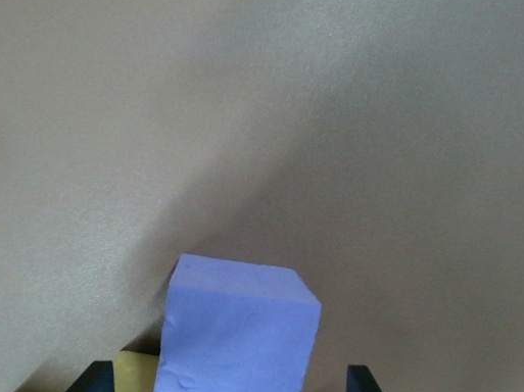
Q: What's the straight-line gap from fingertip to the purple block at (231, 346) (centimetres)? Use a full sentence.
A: From the fingertips, the distance to the purple block at (231, 346) comes to 2.1 centimetres.
